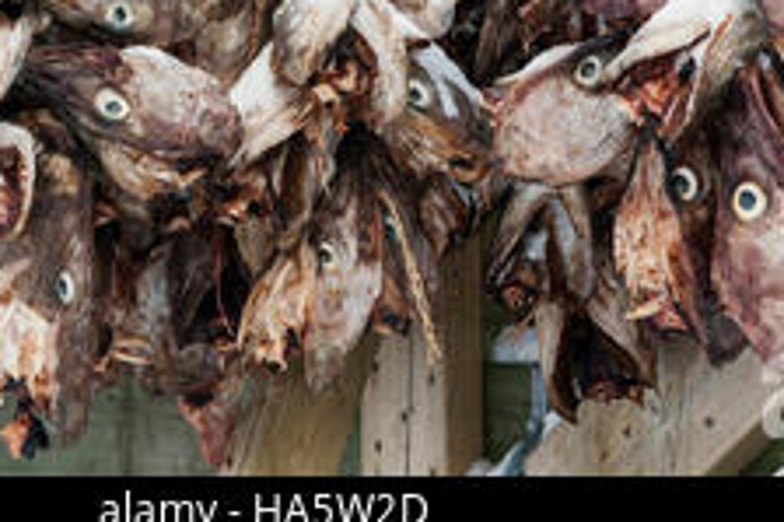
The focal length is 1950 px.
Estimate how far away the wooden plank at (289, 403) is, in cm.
243.9
